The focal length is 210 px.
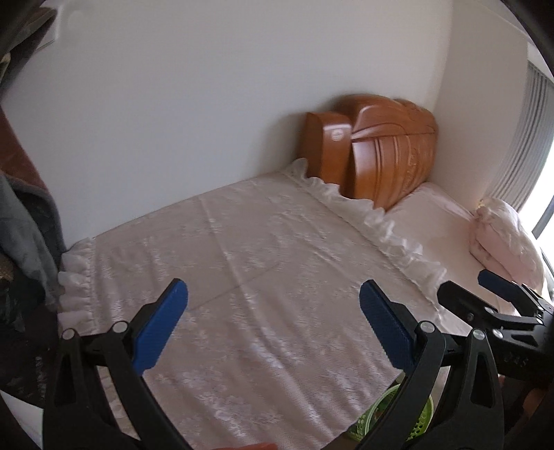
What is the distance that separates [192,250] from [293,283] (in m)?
0.204

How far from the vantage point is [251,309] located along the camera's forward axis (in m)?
0.318

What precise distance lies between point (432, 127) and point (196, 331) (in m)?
1.727

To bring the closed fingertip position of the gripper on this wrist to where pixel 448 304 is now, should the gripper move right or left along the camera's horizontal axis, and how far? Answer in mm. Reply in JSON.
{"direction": "right", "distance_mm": 123}

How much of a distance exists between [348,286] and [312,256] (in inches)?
3.55

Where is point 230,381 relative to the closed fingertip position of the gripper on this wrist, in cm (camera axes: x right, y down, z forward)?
(-5.8, 18.0, 10.1)

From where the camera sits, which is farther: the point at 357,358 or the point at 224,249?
the point at 224,249

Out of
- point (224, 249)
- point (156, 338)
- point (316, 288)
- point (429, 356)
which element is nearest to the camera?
point (429, 356)

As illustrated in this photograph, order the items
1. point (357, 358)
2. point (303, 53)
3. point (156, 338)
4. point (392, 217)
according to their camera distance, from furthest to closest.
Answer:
point (392, 217) > point (303, 53) > point (357, 358) > point (156, 338)

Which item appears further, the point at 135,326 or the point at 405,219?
the point at 405,219

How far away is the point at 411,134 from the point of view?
34.71 inches

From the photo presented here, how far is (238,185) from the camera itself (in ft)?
1.880

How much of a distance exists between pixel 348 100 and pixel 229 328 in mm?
711

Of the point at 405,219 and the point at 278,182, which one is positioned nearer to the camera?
the point at 278,182

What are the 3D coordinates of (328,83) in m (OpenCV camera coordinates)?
(0.177, -0.448, 0.546)

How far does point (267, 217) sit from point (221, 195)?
0.145 meters

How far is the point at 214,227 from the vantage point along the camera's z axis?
44.7 centimetres

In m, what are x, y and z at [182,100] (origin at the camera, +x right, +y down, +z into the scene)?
(-0.193, -0.270, 0.371)

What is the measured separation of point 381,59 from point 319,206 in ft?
2.383

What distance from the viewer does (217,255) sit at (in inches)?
15.41

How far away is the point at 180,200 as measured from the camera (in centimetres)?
50.8

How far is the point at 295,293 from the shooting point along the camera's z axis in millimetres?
346

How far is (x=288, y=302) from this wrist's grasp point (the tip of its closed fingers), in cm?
22.2

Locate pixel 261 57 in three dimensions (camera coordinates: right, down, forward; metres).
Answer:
(-0.026, -0.411, 0.400)

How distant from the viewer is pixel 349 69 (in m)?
0.550

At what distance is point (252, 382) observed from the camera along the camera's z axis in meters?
0.234

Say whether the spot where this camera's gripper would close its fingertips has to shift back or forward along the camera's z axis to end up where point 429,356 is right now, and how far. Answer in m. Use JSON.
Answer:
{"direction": "back", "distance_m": 0.082}
